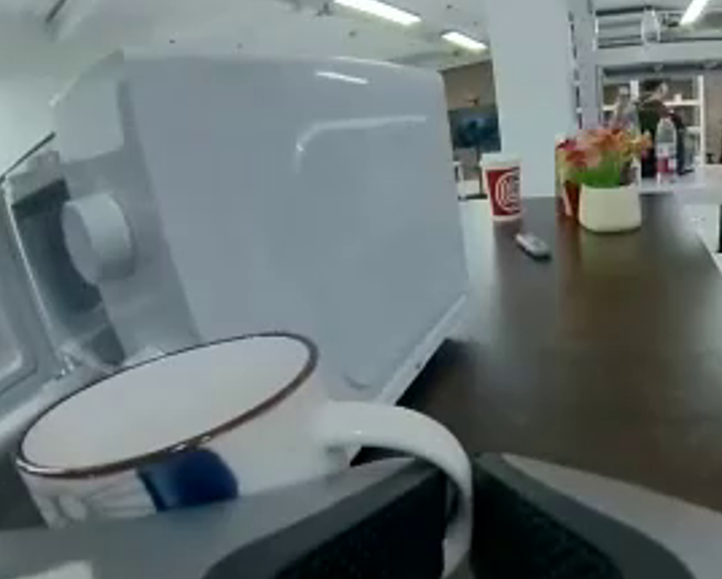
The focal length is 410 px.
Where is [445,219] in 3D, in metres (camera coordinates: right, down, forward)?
(0.075, -0.064, 0.361)

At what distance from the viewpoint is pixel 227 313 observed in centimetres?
18.0

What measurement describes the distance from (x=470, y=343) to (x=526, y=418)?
120mm

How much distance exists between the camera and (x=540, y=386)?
277 millimetres

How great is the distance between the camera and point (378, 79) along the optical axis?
26.9 cm

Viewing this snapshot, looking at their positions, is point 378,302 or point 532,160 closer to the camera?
point 378,302

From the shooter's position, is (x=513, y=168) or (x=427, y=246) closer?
(x=427, y=246)

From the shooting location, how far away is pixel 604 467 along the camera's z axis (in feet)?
0.631

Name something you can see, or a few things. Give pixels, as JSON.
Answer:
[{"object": "cup", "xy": [189, 426]}]

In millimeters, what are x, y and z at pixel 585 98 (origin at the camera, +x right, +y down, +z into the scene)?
(601, -541, 950)

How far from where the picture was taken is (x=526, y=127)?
0.994 m

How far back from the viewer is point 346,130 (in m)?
0.243

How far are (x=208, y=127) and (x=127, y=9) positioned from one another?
420.2 centimetres

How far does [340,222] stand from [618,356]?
0.238m

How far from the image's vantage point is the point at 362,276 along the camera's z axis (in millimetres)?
262

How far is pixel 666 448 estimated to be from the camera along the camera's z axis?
0.186 meters

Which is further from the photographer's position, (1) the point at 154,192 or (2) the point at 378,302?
(2) the point at 378,302

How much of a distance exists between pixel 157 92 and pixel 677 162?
1385 mm
